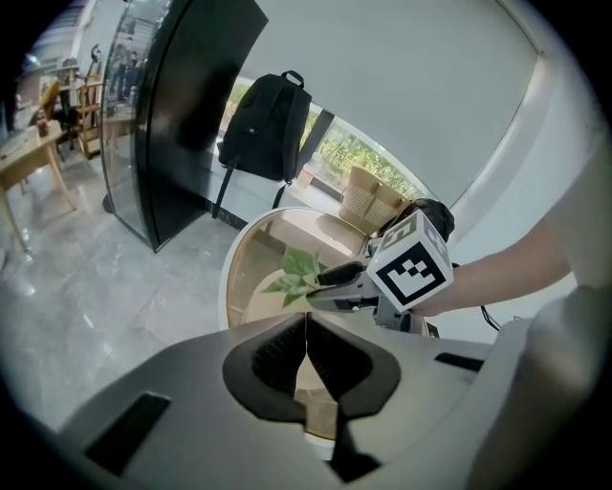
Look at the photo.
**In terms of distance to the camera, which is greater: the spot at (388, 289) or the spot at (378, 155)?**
The spot at (378, 155)

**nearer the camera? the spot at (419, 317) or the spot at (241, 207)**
The spot at (419, 317)

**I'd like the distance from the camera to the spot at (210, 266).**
654 mm

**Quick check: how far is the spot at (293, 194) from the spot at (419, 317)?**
655 mm

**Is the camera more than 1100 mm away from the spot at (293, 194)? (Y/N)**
N

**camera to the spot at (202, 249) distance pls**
686 mm

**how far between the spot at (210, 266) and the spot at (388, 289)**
773 mm

